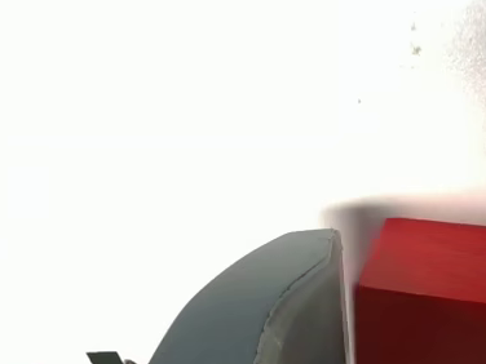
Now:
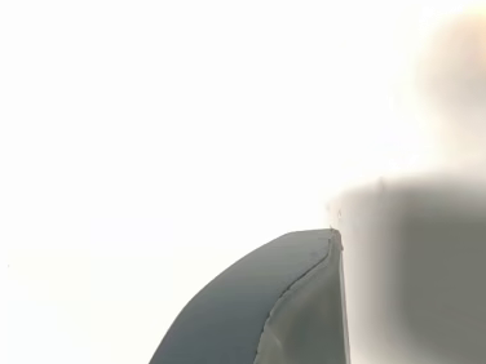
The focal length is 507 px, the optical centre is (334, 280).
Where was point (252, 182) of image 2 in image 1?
[234, 61]
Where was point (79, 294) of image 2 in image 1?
[66, 252]
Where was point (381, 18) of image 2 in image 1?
out of view
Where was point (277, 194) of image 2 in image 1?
[268, 73]
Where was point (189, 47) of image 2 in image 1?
out of view
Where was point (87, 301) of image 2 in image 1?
[75, 260]
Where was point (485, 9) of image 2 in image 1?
out of view
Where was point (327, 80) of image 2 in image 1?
out of view
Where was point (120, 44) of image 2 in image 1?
out of view
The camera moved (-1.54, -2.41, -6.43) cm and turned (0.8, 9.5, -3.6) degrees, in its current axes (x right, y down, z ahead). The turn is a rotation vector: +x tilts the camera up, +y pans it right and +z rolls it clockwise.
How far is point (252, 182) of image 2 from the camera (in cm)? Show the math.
In image 1: (234, 61)
Lens distortion: small
Corrected for the turn = (234, 61) rotated by (-0.8, -9.5, 3.6) degrees = (158, 51)
Shift in y = 51 − 182 = -131 px
Pixels from centre = 51 − 280 = -229 px
Depth = (focal length × move down − pixels from centre × move ahead) ÷ shift = (507 × (-2.41) − (-229) × (-6.43)) ÷ (-131) = (-1221.87 − 1472.47) ÷ (-131) = -2694.34 ÷ (-131) = 20.6 cm
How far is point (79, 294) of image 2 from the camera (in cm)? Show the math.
In image 1: (66, 252)
Lens distortion: small
Corrected for the turn = (66, 252) rotated by (-0.8, -9.5, 3.6) degrees = (-50, 235)
Shift in x = -50 − 79 = -129 px
Pixels from centre = -50 − 334 = -384 px
Depth = (focal length × move right − pixels from centre × move ahead) ÷ shift = (507 × (-1.54) − (-384) × (-6.43)) ÷ (-129) = (-780.78 − 2469.12) ÷ (-129) = -3249.9 ÷ (-129) = 25.2 cm
